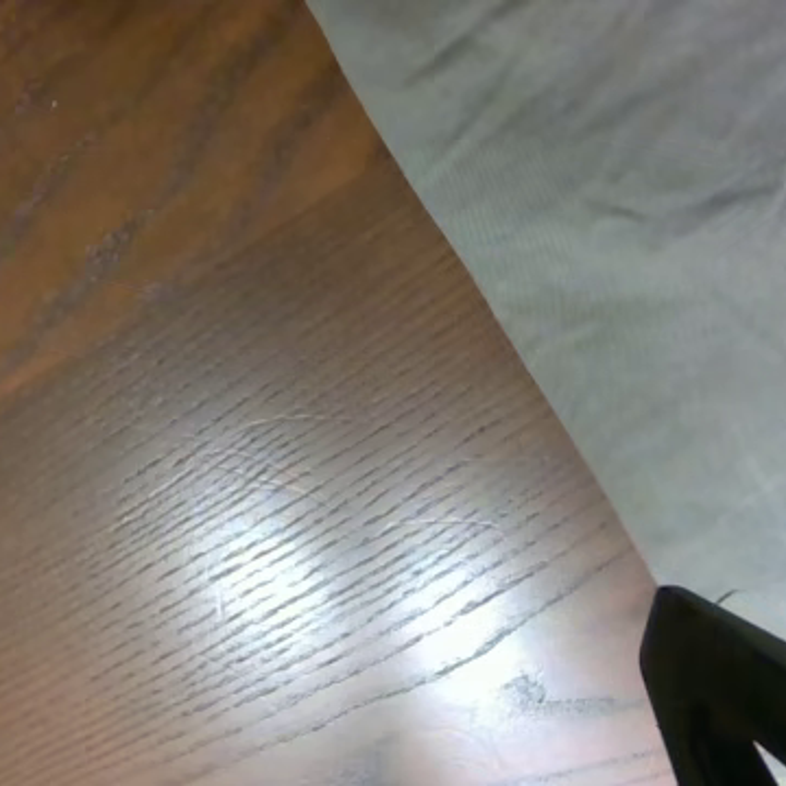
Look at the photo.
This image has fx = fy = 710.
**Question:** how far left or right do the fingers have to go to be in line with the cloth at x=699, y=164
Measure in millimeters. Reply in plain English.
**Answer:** Something like 112 millimetres right.

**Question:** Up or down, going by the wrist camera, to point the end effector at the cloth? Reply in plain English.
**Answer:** Go up.

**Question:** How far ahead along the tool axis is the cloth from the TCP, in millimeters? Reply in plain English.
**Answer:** Approx. 130 millimetres.

